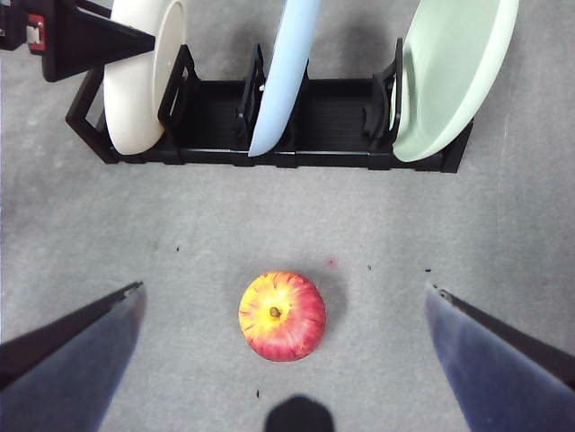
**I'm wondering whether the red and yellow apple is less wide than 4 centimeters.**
No.

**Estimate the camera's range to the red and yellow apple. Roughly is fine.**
Maybe 32 centimeters.

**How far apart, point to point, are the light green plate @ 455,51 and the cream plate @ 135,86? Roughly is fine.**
I'd say 28 centimeters.

